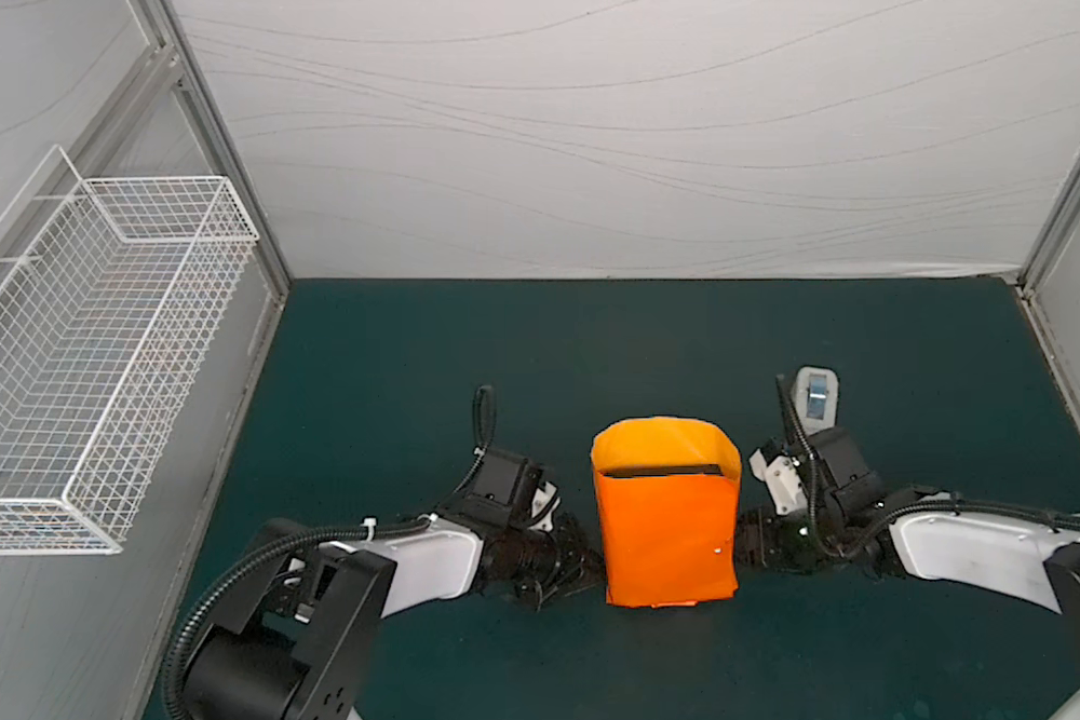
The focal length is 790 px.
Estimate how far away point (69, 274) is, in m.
0.760
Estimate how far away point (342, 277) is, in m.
1.322
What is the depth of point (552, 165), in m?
1.109
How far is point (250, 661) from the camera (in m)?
0.469
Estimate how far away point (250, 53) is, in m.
0.982
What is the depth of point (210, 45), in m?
0.971
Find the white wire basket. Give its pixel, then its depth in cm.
(42, 397), 70.3 cm
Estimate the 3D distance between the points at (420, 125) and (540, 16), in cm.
22.6
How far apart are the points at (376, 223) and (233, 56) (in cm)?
29.3
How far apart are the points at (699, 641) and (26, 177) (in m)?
0.811
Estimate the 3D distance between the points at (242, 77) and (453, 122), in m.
0.264
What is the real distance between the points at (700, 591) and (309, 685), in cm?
51.2
